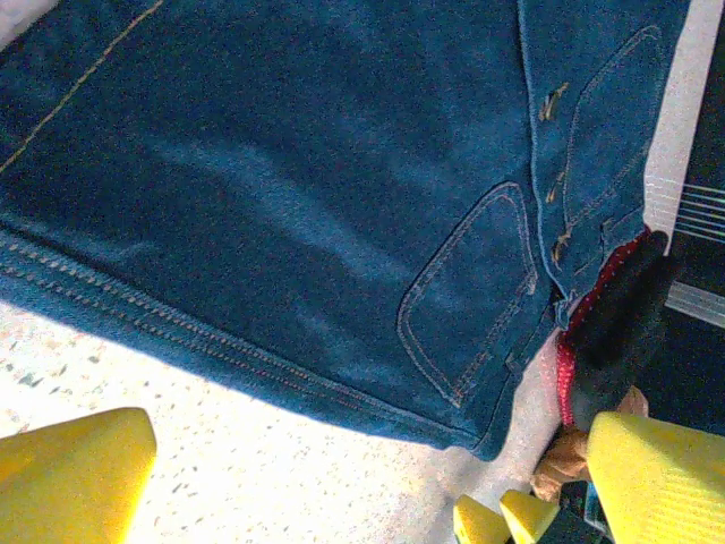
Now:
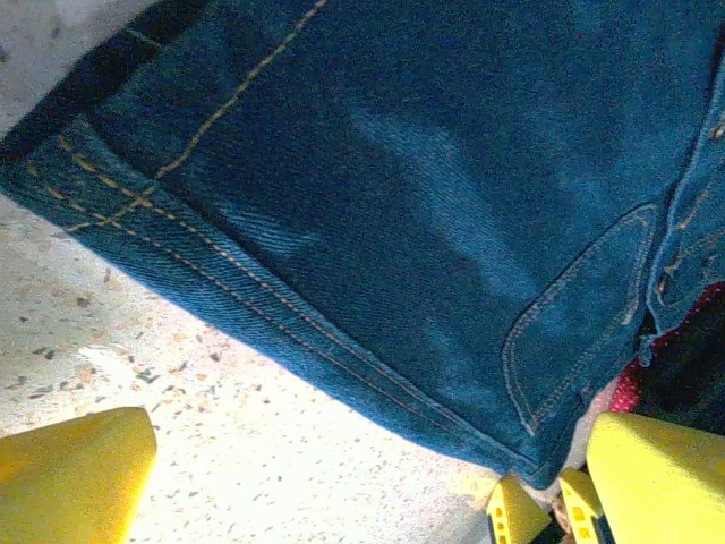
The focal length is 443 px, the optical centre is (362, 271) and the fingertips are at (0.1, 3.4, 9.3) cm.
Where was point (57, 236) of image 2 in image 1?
out of view
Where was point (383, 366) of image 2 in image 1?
[262, 352]
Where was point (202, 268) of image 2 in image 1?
[36, 278]
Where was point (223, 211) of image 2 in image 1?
[38, 231]
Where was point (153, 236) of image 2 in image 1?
out of view
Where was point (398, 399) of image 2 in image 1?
[289, 381]
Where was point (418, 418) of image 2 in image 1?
[318, 398]
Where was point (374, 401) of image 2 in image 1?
[262, 385]
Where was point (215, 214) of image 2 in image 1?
[31, 234]
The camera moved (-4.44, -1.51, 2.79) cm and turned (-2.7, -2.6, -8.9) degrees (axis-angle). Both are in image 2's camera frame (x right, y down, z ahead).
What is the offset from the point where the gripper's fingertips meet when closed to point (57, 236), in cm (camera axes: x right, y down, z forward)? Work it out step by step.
In image 1: out of view, so can't triangulate
Depth: about 8.2 cm
Right of the camera = (x - centre x) * depth / focal length = (57 - 362) * 8.2 / 443 = -5.6 cm
Down from the camera = (y - centre y) * depth / focal length = (236 - 271) * 8.2 / 443 = -0.6 cm
From the fingertips = (right, down, depth) - fingertips = (-5.6, -0.6, 8.2) - (0.1, 3.4, 9.3) = (-5.7, -4.0, -1.1) cm
If I closed now, would that point be between the fingertips? no
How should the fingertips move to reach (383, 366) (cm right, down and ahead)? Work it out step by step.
In image 1: (262, 352)
Lens distortion: small
Corrected for the turn = (262, 352) rotated by (2.7, 2.6, 8.9) degrees = (274, 315)
Shift in x = 274 - 383 = -109 px
Pixels from centre = 274 - 362 = -88 px
Depth = (focal length * move right - pixels from centre * move ahead) / shift = (443 * (-4.44) - (-88) * 2.79) / (-109) = (-1966.92 - (-245.52)) / (-109) = -1721.4 / (-109) = 15.8 cm
Right of the camera = (x - centre x) * depth / focal length = (383 - 362) * 15.8 / 443 = 0.7 cm
Down from the camera = (y - centre y) * depth / focal length = (366 - 271) * 15.8 / 443 = 3.4 cm
From the fingertips = (right, down, depth) - fingertips = (0.7, 3.4, 15.8) - (0.1, 3.4, 9.3) = (0.6, 0.0, 6.5) cm
If I closed now, would that point be between the fingertips? no
